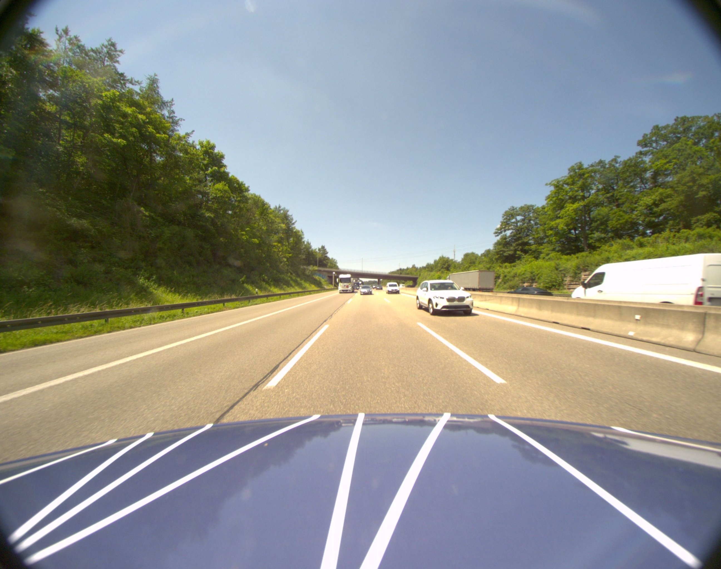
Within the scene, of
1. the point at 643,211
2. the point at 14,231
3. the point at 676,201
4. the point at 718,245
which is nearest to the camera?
the point at 14,231

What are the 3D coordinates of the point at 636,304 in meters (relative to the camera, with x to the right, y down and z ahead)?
(10.92, 0.67, 10.06)

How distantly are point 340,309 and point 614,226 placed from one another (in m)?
54.6

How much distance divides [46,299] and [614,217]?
68.0 m

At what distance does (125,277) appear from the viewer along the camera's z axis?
1563 cm

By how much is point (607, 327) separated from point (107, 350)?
13.8m

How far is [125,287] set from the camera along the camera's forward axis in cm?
1530

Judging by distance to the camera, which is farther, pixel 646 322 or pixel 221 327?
pixel 221 327

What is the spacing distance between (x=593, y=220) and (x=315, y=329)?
76.5 meters

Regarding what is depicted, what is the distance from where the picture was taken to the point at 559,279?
125 feet

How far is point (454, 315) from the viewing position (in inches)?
500

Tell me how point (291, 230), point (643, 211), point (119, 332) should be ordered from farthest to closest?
point (291, 230), point (643, 211), point (119, 332)

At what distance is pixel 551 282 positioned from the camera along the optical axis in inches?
1525

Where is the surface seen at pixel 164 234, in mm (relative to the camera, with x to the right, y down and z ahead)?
(-15148, -4076, 19413)

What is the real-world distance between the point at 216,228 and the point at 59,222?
17195mm

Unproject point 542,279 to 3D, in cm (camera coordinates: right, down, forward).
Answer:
(2894, -118, 4060)

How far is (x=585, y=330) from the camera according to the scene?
24.7 ft

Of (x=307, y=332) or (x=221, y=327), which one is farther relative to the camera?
(x=221, y=327)

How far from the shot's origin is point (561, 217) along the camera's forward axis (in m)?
63.2

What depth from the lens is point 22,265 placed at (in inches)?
478

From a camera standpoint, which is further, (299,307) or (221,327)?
(299,307)

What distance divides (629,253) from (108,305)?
46.4 meters

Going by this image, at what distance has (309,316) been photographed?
44.4 feet
